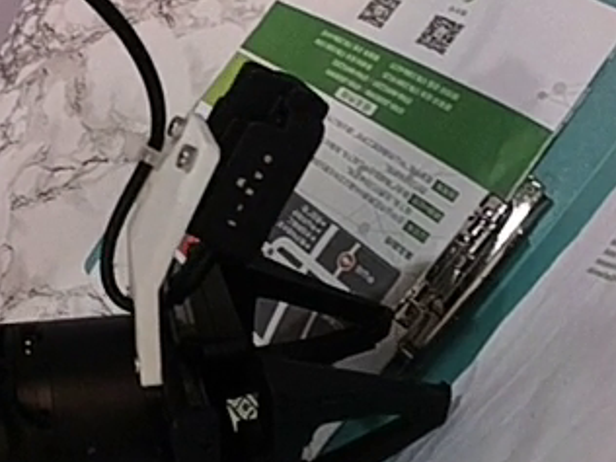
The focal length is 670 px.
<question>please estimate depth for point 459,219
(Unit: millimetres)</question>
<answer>Roughly 286 millimetres.</answer>
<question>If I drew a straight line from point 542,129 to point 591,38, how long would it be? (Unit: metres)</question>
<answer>Roughly 0.052 metres.</answer>
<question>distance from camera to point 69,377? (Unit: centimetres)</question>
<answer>Roughly 19.2 centimetres.</answer>
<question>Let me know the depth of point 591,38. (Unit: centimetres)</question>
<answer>Roughly 27.9 centimetres.</answer>
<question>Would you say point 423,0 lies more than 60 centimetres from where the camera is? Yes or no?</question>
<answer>No.</answer>
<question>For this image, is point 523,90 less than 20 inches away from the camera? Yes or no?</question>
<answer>Yes.</answer>
